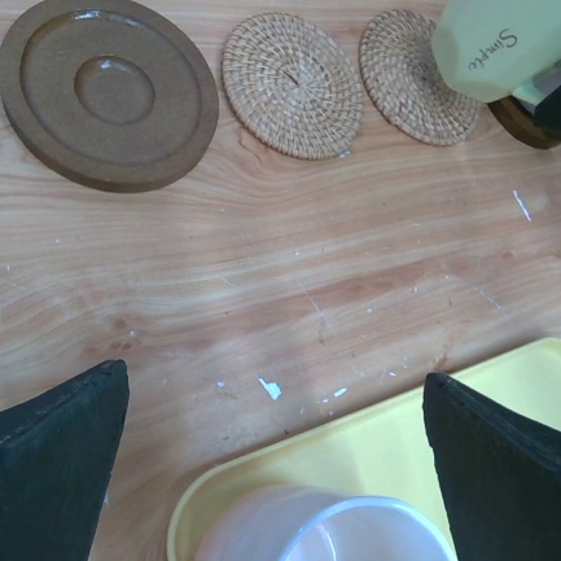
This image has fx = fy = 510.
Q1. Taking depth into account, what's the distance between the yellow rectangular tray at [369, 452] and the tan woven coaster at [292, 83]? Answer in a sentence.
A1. It comes to 22.7 centimetres.

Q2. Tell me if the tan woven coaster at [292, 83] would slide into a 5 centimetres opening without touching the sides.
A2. No

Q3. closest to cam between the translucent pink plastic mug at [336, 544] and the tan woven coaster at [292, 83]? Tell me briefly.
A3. The translucent pink plastic mug, I think.

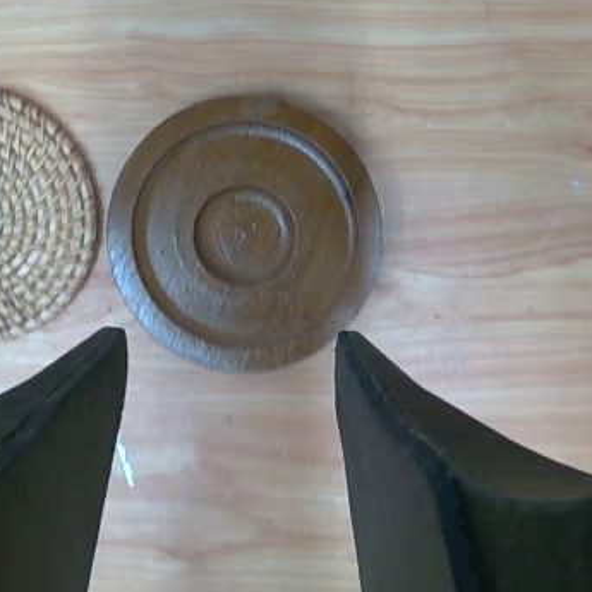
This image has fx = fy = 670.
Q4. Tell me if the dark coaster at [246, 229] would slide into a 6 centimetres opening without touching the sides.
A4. No

